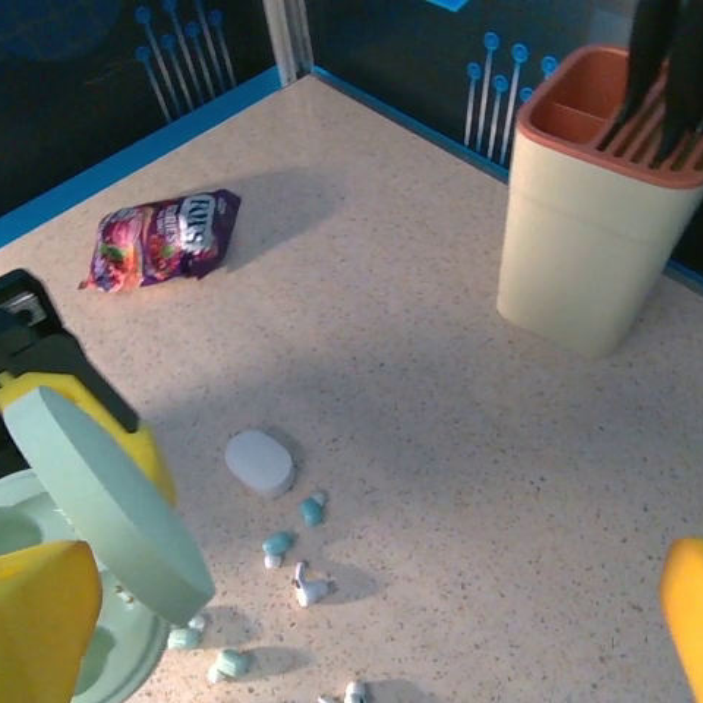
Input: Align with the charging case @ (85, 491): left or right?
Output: Left.
